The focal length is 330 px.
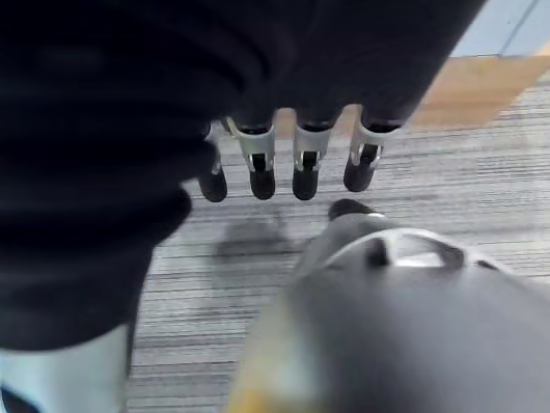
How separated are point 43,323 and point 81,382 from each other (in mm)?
33

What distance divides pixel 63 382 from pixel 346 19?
110 mm

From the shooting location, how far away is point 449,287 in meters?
0.152

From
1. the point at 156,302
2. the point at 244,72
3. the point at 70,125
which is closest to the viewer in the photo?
the point at 70,125

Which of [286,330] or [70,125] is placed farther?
[286,330]

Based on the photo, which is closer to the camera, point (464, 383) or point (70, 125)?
point (70, 125)

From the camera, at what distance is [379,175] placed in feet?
1.998

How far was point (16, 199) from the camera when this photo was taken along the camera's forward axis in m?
0.050

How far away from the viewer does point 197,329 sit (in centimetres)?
58.5

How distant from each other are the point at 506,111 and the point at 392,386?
2.220 feet

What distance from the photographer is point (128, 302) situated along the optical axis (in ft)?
0.256

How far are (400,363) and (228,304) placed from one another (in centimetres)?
51.2

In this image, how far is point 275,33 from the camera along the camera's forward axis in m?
0.070

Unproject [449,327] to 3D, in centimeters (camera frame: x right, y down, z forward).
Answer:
(6.6, 4.6, 12.5)

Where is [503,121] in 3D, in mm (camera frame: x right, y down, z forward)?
(410, -151, 614)

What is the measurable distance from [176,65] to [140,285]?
0.181 feet

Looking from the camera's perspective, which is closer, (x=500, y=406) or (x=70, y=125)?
(x=70, y=125)

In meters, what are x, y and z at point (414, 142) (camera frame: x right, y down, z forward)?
(0.254, -0.116, 0.616)

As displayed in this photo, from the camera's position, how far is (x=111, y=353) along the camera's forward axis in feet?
0.280

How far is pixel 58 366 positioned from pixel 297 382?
0.073 metres

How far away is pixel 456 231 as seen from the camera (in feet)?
1.895

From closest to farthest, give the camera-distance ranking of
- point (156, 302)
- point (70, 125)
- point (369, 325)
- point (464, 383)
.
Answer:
point (70, 125)
point (464, 383)
point (369, 325)
point (156, 302)

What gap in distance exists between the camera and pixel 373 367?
0.361ft
